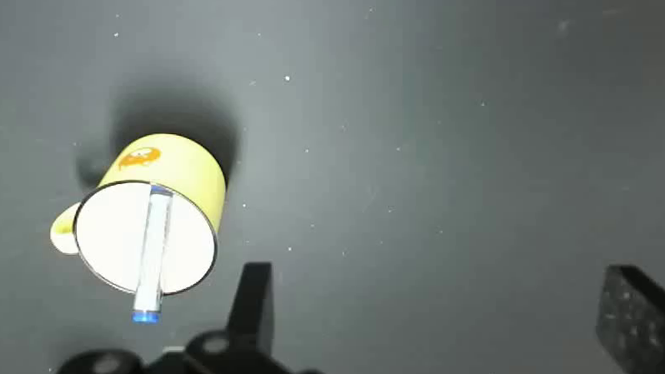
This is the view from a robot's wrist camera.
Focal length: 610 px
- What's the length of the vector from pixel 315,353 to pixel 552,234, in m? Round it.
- About 0.25 m apart.
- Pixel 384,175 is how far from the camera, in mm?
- Pixel 384,175 sits about 487 mm away.
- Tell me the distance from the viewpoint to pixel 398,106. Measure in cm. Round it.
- 46 cm.
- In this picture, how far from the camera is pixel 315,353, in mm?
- 589 mm.
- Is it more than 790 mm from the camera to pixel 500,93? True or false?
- false
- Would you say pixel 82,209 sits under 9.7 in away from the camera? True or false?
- false
